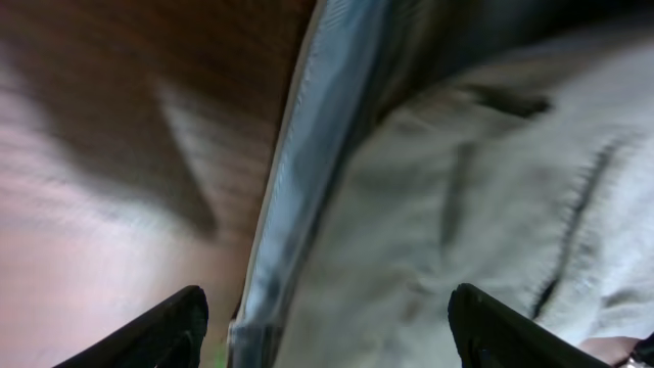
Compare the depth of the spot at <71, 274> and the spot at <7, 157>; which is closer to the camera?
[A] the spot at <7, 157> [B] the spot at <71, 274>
A
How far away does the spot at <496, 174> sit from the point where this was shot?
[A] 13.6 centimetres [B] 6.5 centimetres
A
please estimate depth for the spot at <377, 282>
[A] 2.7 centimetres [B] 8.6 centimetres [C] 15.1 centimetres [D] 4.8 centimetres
C
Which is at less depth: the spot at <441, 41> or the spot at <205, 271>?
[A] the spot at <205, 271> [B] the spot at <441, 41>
B
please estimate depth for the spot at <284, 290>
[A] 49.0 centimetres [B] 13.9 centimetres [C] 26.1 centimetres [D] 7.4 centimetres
B
